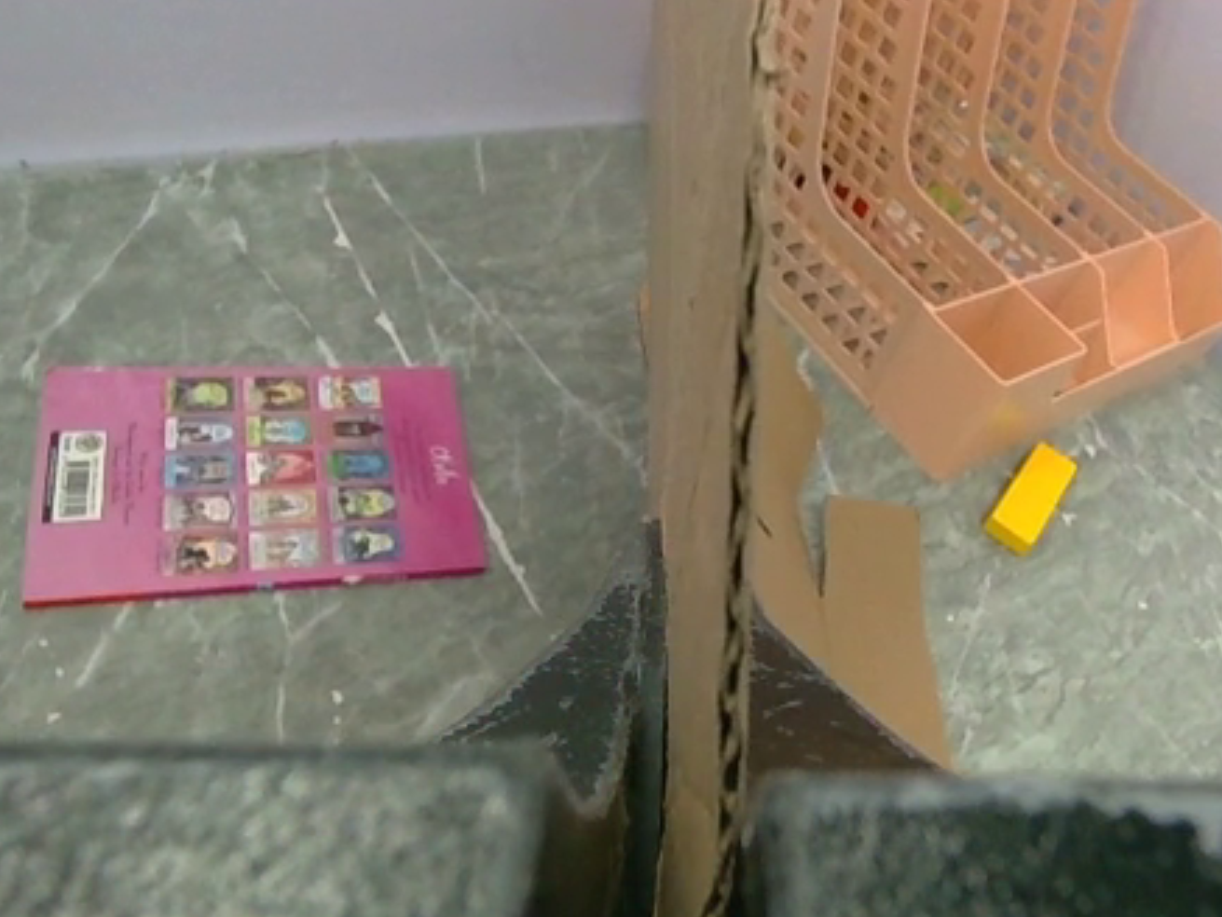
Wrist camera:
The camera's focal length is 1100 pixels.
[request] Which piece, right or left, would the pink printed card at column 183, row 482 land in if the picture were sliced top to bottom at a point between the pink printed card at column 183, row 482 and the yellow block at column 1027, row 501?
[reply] left
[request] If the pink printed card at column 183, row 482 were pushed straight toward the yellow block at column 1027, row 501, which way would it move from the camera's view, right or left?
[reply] right
